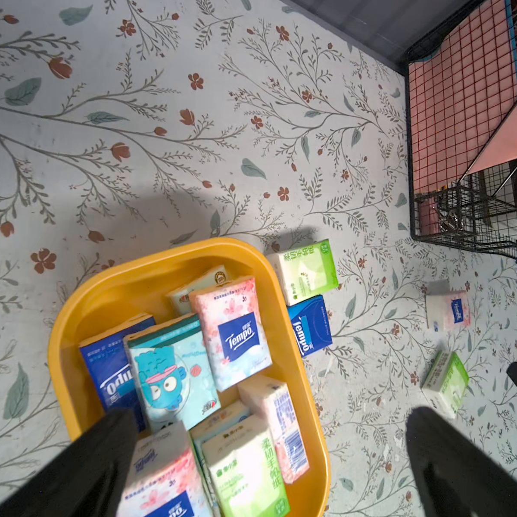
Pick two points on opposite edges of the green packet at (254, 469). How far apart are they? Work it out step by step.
Actual size ≈ 5.4 cm
Edges: (210, 481), (278, 463)
Apparent size = sqrt((278 - 210)^2 + (481 - 463)^2) = 70 px
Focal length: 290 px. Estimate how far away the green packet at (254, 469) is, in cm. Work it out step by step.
Distance from the camera = focal length * actual size / apparent size = 290 * 5.4 / 70 = 22.4 cm
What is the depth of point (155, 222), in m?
0.26
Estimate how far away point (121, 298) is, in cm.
23.7
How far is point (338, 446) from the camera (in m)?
0.33
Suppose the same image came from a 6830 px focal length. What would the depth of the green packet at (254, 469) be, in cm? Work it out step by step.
Distance from the camera = focal length * actual size / apparent size = 6830 * 5.4 / 70 = 526.9 cm
